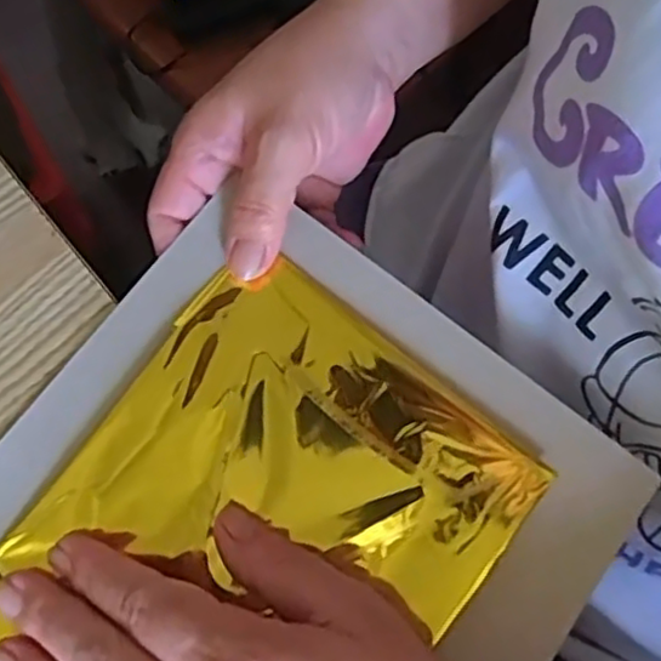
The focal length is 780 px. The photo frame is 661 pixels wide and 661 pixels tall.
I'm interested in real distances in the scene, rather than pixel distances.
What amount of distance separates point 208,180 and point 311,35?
70 millimetres

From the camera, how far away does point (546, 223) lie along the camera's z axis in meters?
0.317

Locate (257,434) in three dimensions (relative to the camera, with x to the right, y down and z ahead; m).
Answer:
(-0.027, 0.036, 0.292)

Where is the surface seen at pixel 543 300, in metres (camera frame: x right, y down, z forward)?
(0.087, -0.014, 0.329)

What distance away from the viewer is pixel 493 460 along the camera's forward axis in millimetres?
286

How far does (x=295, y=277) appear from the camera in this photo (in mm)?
307

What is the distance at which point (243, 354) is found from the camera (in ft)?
0.979

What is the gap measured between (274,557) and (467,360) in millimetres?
99

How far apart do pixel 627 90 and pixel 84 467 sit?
219 mm

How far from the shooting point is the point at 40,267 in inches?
12.10

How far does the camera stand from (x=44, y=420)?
293 millimetres

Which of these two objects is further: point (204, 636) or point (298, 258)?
point (298, 258)

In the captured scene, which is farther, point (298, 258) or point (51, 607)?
point (298, 258)

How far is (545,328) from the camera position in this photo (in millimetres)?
331

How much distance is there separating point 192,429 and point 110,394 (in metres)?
0.033

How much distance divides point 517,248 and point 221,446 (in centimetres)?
14.3

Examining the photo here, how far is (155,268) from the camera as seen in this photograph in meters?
0.301

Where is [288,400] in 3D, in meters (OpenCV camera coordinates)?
(-0.016, 0.024, 0.295)

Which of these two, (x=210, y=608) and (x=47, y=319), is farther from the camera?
(x=47, y=319)

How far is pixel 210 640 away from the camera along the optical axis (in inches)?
9.56

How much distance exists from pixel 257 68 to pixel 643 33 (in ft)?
0.458

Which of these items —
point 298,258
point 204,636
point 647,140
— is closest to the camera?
point 647,140

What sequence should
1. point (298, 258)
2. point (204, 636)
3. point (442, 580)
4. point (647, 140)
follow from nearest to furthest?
point (647, 140) → point (204, 636) → point (442, 580) → point (298, 258)
